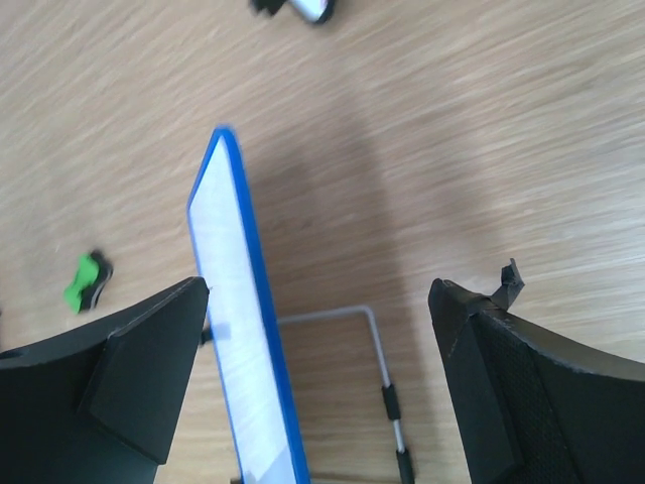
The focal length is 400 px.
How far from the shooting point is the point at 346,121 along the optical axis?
307mm

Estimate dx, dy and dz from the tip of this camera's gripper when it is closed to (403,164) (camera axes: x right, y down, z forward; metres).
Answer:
(0.061, -0.074, 0.140)

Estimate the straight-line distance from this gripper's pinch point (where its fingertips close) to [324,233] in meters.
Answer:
0.17

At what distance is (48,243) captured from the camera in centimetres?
49.9

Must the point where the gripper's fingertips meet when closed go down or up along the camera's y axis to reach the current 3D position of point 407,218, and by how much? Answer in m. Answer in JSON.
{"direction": "up", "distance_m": 0.035}

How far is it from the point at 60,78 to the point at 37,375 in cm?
52.8

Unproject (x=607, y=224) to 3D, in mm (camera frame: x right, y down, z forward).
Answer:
(172, -10, 238)

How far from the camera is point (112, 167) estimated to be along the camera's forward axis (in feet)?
1.42

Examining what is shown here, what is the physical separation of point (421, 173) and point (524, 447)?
0.741 feet

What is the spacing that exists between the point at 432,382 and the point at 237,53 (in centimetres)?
31.9

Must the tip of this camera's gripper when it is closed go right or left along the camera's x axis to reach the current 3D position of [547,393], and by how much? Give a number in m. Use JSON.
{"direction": "right", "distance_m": 0.044}

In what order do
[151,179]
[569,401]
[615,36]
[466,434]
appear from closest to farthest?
[569,401] → [466,434] → [615,36] → [151,179]

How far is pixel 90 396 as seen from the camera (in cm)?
7.7

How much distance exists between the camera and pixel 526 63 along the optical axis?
25.0 cm

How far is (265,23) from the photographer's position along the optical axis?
0.33 metres

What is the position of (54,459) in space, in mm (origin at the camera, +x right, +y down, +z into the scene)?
(-48, 39, 70)

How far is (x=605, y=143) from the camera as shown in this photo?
0.23 meters

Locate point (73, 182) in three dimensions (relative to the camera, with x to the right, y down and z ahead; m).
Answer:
(-0.300, -0.071, 0.467)

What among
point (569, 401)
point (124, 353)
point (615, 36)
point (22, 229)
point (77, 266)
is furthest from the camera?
point (22, 229)

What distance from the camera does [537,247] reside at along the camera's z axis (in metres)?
0.26

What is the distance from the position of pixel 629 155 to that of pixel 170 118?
37.5 cm

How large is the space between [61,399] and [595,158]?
282 mm

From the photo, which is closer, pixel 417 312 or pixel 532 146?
pixel 532 146

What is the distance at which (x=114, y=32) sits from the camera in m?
0.42

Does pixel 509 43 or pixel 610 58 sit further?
pixel 509 43

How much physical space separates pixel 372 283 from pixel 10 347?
56.3 cm

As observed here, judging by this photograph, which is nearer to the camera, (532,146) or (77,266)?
(532,146)
